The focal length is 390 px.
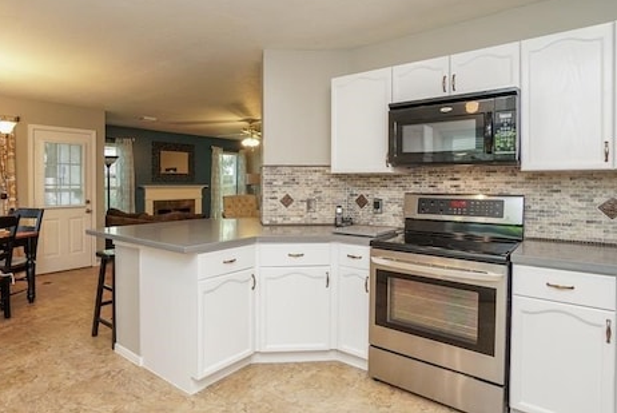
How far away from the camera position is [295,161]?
3289 millimetres

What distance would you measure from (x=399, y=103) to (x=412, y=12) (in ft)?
1.96

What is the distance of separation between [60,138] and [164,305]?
13.5 feet

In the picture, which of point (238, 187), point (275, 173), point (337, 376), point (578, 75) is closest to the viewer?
point (578, 75)

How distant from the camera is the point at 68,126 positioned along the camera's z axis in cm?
523

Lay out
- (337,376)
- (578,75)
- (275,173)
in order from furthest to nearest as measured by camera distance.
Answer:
(275,173)
(337,376)
(578,75)

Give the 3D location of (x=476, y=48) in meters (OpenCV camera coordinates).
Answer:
(1.12, -1.08, 2.79)

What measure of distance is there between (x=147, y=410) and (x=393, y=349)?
1449 mm

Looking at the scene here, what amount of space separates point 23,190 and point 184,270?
3996 mm

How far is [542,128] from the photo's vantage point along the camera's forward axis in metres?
2.35

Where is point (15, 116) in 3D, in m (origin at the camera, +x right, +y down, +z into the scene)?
(-3.80, -1.16, 4.64)

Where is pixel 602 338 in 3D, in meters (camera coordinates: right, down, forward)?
(1.29, 0.58, 1.97)

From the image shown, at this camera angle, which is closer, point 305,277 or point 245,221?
point 305,277

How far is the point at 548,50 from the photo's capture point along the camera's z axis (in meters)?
2.30

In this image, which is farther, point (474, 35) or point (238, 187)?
point (238, 187)

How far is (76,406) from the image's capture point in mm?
2121

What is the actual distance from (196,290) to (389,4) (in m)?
2.10

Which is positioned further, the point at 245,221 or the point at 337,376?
the point at 245,221

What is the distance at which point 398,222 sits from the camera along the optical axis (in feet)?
10.2

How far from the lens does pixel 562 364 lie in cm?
207

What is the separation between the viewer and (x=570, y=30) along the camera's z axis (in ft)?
8.03

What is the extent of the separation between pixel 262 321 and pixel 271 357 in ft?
0.94

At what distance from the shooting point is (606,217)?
8.05 feet
